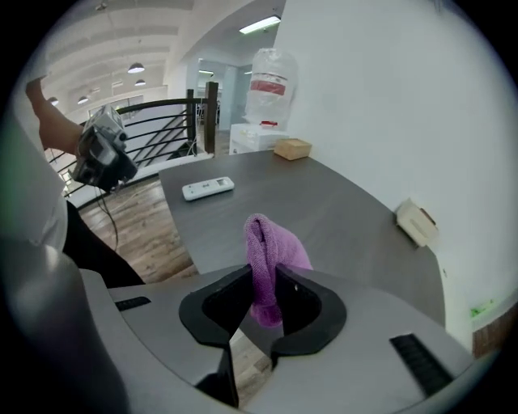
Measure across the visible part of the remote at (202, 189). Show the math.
Real size: about 13.4 cm
Opposite edges: (183, 194), (233, 182)
Apparent size = sqrt((233 - 183)^2 + (194 - 182)^2) = 51 px
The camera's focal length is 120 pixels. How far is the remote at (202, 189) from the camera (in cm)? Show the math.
Distance = focal length * real size / apparent size = 120 * 13.4 / 51 = 31.5 cm
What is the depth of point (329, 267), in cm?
21.7
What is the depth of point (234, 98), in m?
3.260
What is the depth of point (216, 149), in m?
2.650
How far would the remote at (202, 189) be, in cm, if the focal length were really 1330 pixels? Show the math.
Distance = focal length * real size / apparent size = 1330 * 13.4 / 51 = 349.5 cm
